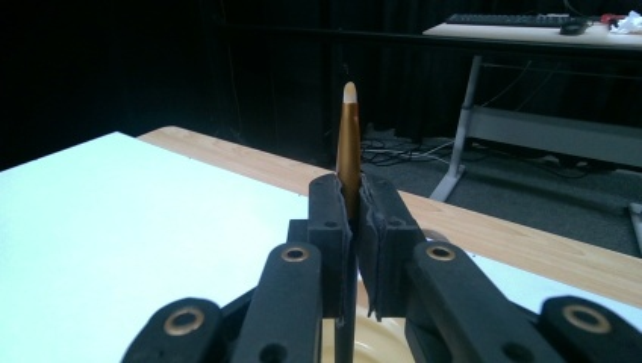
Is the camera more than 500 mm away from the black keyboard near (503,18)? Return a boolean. True
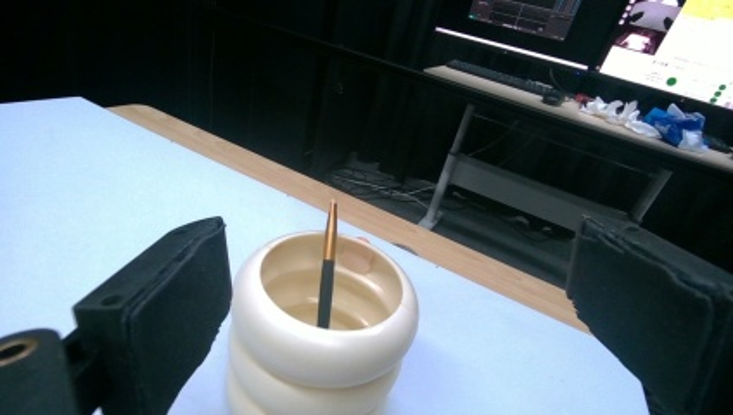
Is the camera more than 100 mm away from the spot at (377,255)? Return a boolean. True
